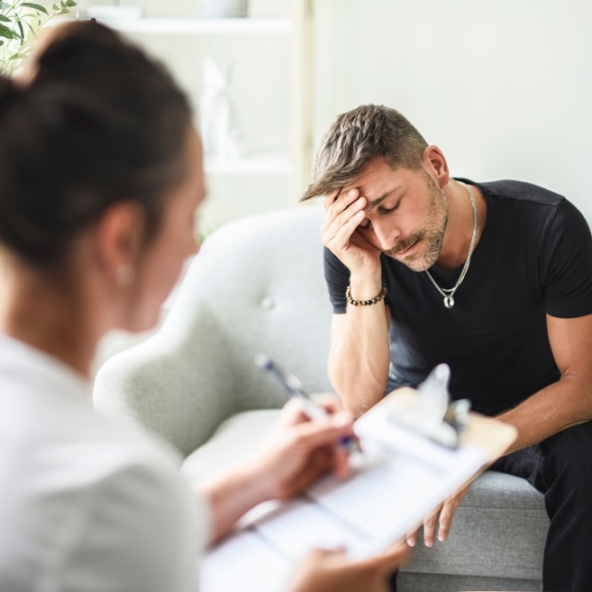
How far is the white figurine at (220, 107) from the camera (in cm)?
220.5
